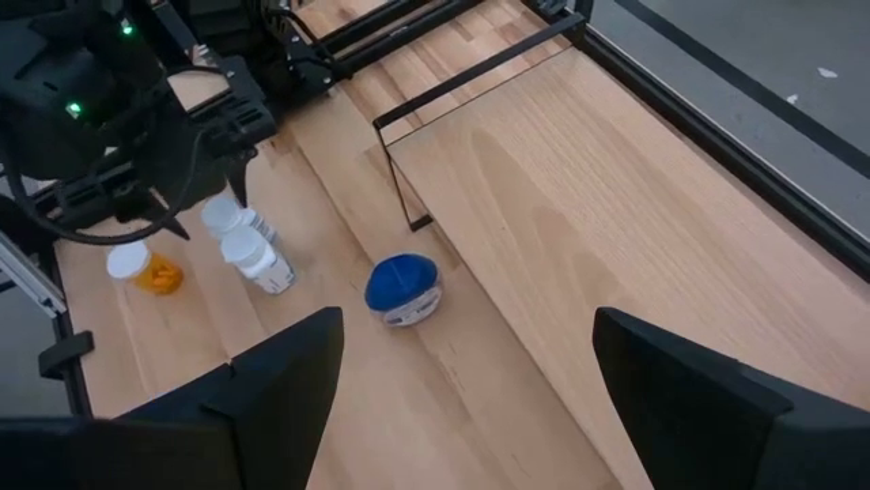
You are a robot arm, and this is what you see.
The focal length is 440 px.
How about the orange bottle, does it exceed 7.4cm across? Answer: No.
distance camera the orange bottle
I need it in cm. Digits only. Answer: 46.0
